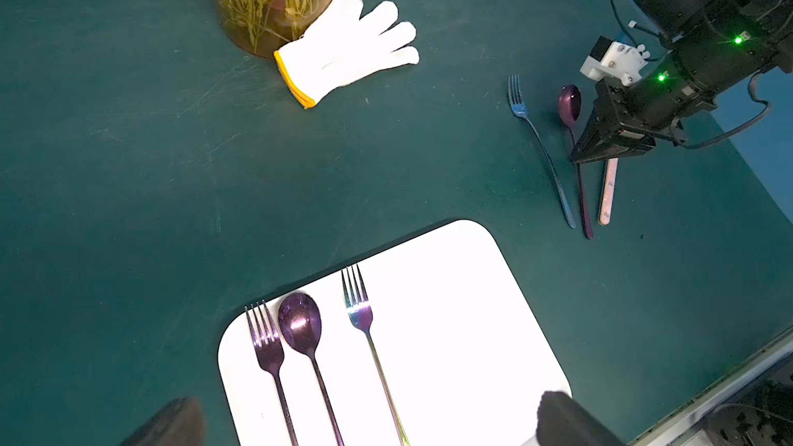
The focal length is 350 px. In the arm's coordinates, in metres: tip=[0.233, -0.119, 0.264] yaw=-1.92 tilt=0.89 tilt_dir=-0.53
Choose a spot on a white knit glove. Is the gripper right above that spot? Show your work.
White knit glove: at (348, 47)
Where the gripper would land: (312, 369)
Gap right in the image ≈ 0.022 m
Gap up in the image ≈ 0.337 m
Image right, in the arm's axes = (cos(yaw), sin(yaw)) = (cos(-1.92), sin(-1.92)) = (-0.342, -0.940)
Image up, in the arm's axes = (-sin(yaw), cos(yaw)) = (0.940, -0.342)
Move = gap right × image right + gap up × image up = 0.022 × (-0.342, -0.940) + 0.337 × (0.940, -0.342) = (0.309, -0.136) m
New position = tip + move = (0.233, -0.119) + (0.309, -0.136) = (0.542, -0.255) m
Distance to move = √(0.309² + (-0.136)²) = 0.338 m
Lined up (within 0.02 m)? 0.338 ≥ 0.02, so no
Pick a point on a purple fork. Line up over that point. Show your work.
Purple fork: at (264, 344)
Where the gripper would land: (312, 369)
Gap right in the image ≈ -0.044 m
Gap up in the image ≈ 0.019 m
Image right, in the arm's axes = (cos(yaw), sin(yaw)) = (cos(-1.92), sin(-1.92)) = (-0.342, -0.940)
Image up, in the arm's axes = (-sin(yaw), cos(yaw)) = (0.940, -0.342)
Move = gap right × image right + gap up × image up = -0.044 × (-0.342, -0.940) + 0.019 × (0.940, -0.342) = (0.033, 0.035) m
New position = tip + move = (0.233, -0.119) + (0.033, 0.035) = (0.266, -0.084) m
Distance to move = √(0.033² + 0.035²) = 0.048 m
Already lined up (within 0.02 m)? 0.048 ≥ 0.02, so no
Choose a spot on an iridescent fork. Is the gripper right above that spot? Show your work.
Iridescent fork: at (359, 311)
Where the gripper would land: (312, 369)
Gap right in the image ≈ 0.042 m
Gap up in the image ≈ 0.047 m
Image right, in the arm's axes = (cos(yaw), sin(yaw)) = (cos(-1.92), sin(-1.92)) = (-0.342, -0.940)
Image up, in the arm's axes = (-sin(yaw), cos(yaw)) = (0.940, -0.342)
Move = gap right × image right + gap up × image up = 0.042 × (-0.342, -0.940) + 0.047 × (0.940, -0.342) = (0.030, -0.056) m
New position = tip + move = (0.233, -0.119) + (0.030, -0.056) = (0.263, -0.175) m
Distance to move = √(0.030² + (-0.056)²) = 0.064 m
Lined up (within 0.02 m)? 0.064 ≥ 0.02, so no
